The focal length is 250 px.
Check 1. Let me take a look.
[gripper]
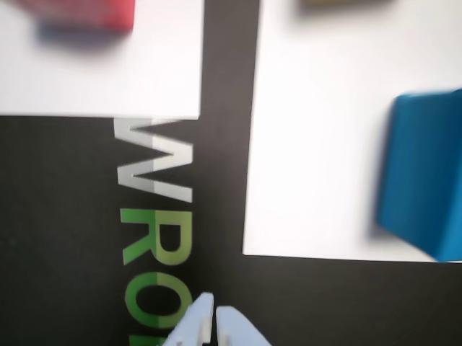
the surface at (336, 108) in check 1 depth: 4.8 in
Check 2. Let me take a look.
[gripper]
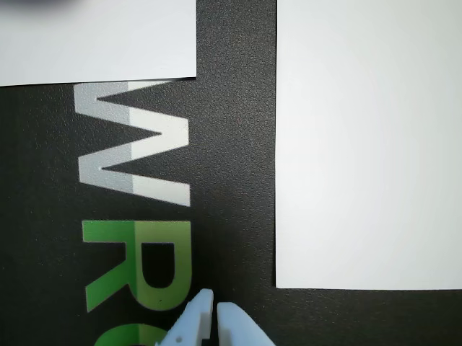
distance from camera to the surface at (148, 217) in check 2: 4.1 in
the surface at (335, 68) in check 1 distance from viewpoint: 4.6 in
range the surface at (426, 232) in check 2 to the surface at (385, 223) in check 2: 0.7 in
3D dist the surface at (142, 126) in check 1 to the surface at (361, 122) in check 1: 4.3 in
